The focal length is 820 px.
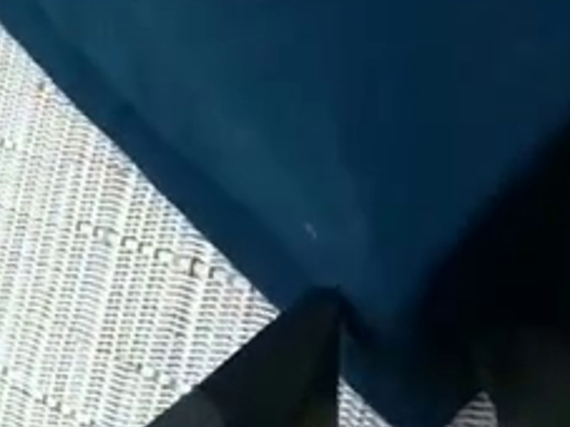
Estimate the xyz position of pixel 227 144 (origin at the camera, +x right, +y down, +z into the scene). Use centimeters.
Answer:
(-0.9, -1.1, 12.5)

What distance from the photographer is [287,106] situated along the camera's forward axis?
0.118m

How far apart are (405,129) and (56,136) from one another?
0.221ft

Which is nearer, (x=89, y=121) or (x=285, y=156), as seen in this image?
(x=285, y=156)

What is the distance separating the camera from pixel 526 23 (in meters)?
0.099

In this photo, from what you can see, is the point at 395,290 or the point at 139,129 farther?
the point at 139,129

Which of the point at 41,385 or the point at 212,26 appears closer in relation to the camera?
the point at 212,26

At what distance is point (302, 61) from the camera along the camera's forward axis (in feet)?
0.382

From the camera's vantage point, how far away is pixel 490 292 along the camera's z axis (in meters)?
0.102

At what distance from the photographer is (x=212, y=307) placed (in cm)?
12.6

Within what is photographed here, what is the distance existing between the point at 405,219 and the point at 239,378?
3.9 centimetres

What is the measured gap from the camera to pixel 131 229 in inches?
5.32

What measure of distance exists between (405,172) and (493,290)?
1.9cm

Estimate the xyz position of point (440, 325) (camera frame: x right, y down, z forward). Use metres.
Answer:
(0.020, 0.014, 0.105)

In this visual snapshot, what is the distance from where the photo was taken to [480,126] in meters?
0.102

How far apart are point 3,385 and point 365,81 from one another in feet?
0.292

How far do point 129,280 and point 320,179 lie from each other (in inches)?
1.57

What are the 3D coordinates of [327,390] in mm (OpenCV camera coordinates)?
(4, 18, 83)

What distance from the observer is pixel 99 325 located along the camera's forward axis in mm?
139

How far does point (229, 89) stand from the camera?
12.4 cm

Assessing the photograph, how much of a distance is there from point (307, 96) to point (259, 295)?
30mm
